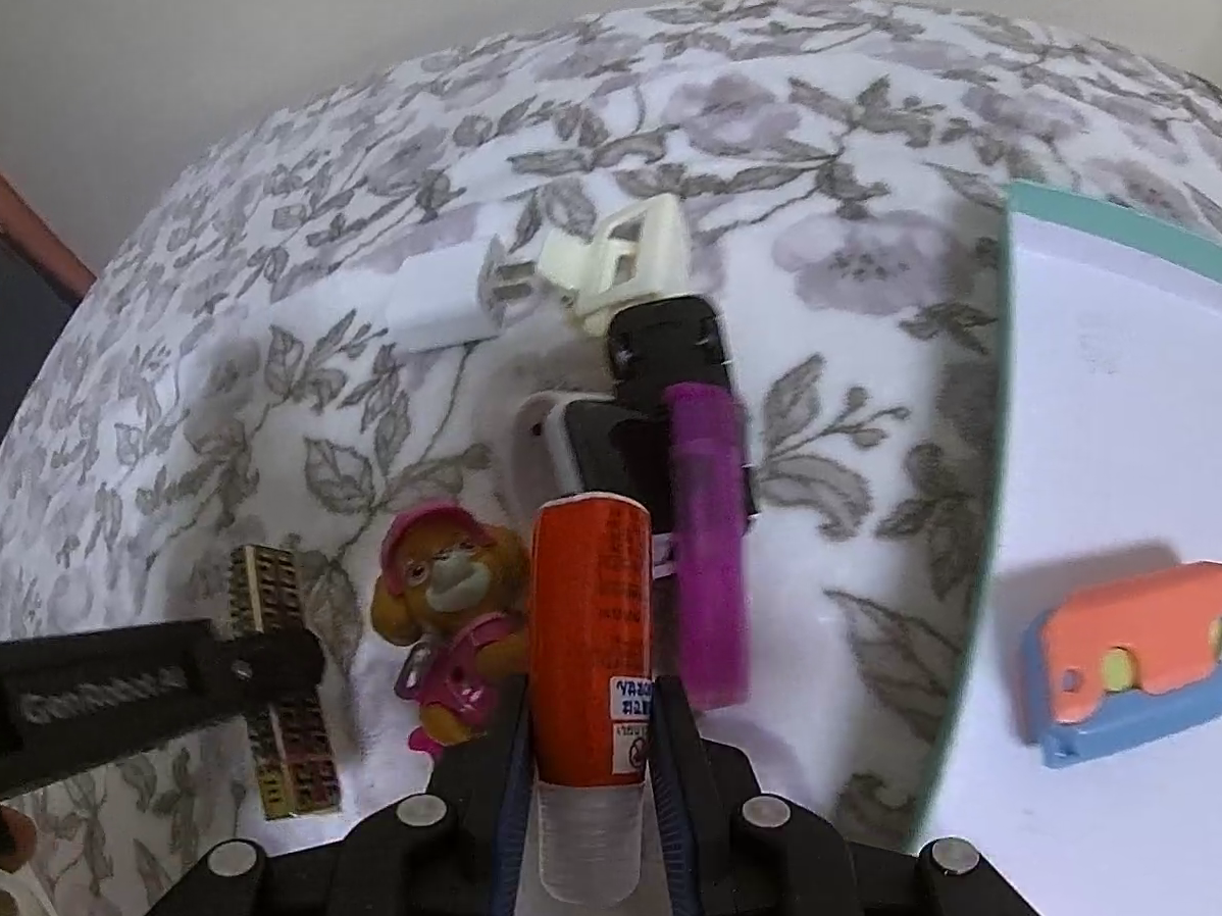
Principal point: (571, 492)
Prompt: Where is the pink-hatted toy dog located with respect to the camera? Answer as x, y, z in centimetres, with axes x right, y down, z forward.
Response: (-3.5, 2.3, 16.3)

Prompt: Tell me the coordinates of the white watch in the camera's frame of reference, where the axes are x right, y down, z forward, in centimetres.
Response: (-0.5, -1.6, 14.6)

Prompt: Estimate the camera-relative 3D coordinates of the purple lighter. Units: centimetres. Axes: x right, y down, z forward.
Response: (3.0, 0.4, 15.0)

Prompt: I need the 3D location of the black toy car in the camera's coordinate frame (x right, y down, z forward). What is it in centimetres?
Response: (2.3, -5.0, 16.8)

